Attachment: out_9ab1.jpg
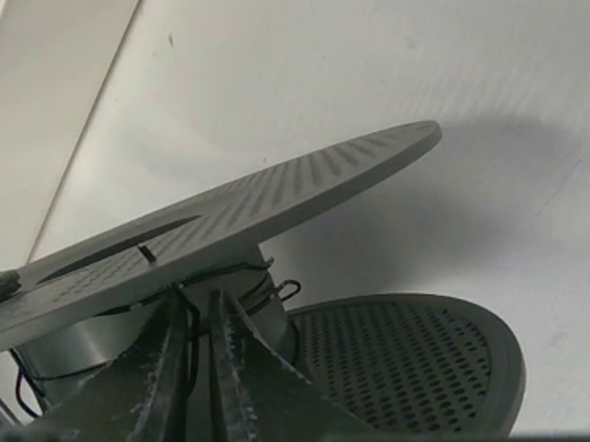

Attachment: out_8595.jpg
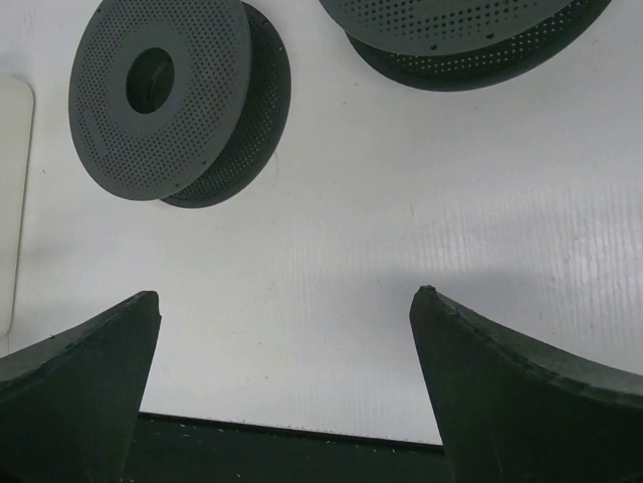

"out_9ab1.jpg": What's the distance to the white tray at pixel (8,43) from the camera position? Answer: Around 0.31 meters.
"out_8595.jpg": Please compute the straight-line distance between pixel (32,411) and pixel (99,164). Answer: Around 0.34 meters.
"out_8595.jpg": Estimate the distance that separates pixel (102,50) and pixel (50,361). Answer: Around 0.37 meters.
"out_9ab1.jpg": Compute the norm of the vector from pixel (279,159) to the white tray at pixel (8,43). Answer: Around 0.14 meters.
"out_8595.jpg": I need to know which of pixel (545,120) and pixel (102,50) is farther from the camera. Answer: Pixel (102,50).
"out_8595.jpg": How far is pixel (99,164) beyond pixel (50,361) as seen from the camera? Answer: Around 0.28 meters.
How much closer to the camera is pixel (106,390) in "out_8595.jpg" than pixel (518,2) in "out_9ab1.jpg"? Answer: 0.15 meters.
